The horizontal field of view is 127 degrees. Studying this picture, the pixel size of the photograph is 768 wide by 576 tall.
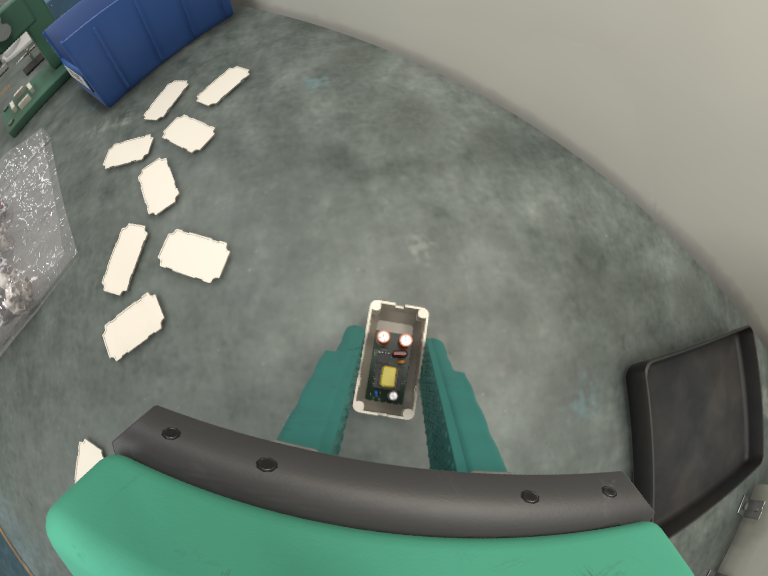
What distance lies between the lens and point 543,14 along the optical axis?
0.22m

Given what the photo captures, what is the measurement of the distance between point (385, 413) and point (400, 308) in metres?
0.06

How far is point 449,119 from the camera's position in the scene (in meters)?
0.31

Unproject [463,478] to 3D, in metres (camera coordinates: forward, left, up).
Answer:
(0.069, -0.018, -0.043)

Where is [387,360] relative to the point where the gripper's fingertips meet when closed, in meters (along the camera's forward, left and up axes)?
(0.002, 0.003, -0.006)

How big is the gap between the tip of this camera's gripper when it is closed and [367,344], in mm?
16

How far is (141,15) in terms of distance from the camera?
0.812 feet

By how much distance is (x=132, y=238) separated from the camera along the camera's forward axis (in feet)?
0.82

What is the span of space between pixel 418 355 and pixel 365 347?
0.106 ft

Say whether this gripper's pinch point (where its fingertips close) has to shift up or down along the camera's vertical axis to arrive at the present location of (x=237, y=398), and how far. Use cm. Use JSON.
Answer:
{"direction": "down", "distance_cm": 4.1}

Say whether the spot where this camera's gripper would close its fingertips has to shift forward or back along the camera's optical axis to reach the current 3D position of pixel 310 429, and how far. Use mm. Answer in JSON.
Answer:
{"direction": "back", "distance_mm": 110}

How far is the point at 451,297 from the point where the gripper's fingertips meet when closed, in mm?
73

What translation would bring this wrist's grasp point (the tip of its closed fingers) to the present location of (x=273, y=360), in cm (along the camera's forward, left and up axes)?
(2.8, 8.3, -1.4)

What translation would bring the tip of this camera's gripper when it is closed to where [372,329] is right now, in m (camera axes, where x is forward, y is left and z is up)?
(0.010, 0.012, 0.012)

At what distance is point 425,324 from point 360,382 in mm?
52

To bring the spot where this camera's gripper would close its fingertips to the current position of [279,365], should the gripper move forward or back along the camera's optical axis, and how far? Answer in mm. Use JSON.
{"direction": "forward", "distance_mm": 27}

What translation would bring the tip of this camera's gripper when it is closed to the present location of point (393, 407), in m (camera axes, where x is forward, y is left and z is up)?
(-0.002, -0.001, -0.035)

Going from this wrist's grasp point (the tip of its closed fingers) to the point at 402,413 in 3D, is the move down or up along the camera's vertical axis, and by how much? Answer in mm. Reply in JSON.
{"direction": "down", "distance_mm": 34}

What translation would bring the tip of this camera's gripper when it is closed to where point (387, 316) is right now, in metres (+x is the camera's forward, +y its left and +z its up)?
(0.014, 0.003, 0.019)

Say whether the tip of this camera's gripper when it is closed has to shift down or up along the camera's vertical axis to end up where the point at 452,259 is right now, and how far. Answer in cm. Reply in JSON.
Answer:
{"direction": "up", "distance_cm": 6.0}
